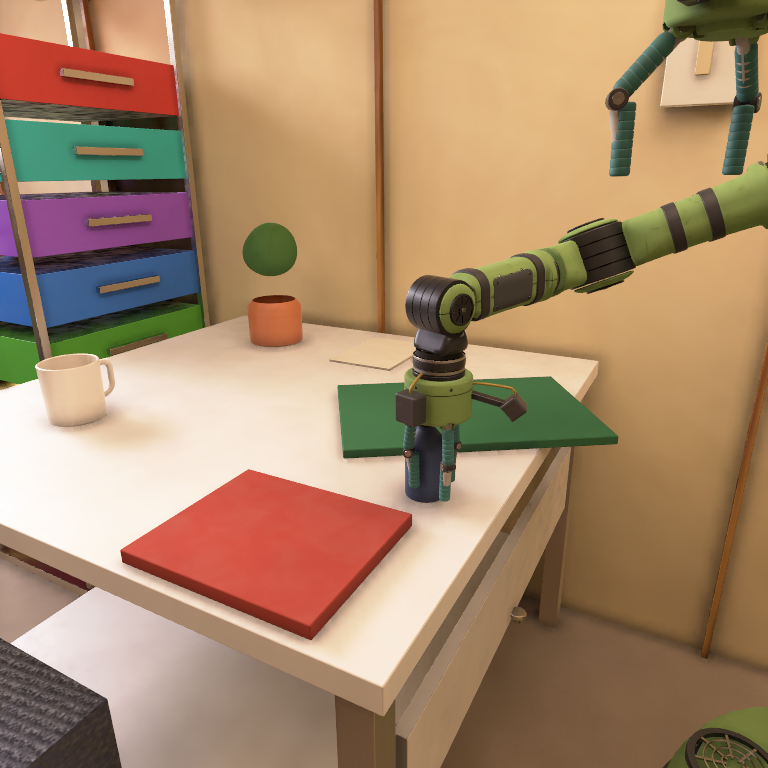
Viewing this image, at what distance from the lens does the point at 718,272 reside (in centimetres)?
124.2

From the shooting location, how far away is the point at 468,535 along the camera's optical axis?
2.388 ft

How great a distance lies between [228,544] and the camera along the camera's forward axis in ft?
2.242

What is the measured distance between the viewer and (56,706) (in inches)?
30.97

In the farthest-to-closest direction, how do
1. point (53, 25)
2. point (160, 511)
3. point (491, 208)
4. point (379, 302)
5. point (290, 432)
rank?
point (53, 25), point (379, 302), point (491, 208), point (290, 432), point (160, 511)

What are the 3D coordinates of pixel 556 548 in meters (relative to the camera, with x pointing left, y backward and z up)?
(-0.432, -1.508, -0.412)

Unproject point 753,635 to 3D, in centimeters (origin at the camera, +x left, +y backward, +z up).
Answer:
(-87.9, -143.2, -59.8)

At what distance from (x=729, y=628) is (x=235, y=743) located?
1172 millimetres

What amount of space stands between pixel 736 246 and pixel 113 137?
4.899 feet

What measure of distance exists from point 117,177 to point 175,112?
0.286 metres

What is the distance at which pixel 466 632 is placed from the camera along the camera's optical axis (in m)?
0.824

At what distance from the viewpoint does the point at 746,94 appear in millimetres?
434

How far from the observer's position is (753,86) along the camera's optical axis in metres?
0.429

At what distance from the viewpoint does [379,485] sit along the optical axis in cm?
84.5

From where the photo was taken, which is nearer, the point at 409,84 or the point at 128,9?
the point at 409,84

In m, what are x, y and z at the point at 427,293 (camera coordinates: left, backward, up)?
(-0.049, -0.673, 0.101)

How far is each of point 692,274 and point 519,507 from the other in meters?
0.728

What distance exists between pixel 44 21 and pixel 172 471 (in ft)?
5.964

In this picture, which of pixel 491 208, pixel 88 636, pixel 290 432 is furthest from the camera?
pixel 491 208

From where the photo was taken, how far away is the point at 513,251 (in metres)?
1.429

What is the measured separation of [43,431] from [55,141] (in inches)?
30.92

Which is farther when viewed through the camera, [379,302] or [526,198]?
[379,302]

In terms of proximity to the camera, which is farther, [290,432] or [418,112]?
[418,112]
